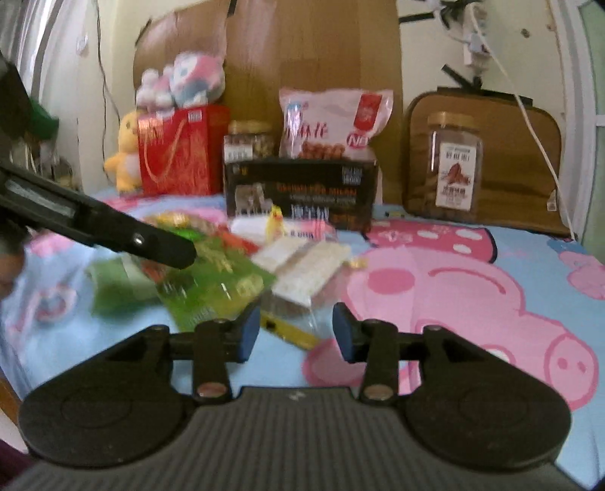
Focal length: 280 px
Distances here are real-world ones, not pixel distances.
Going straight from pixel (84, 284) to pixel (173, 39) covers 27.9 inches.
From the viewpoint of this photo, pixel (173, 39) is 22.4 inches away.
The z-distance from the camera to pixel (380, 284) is 8.9 inches.
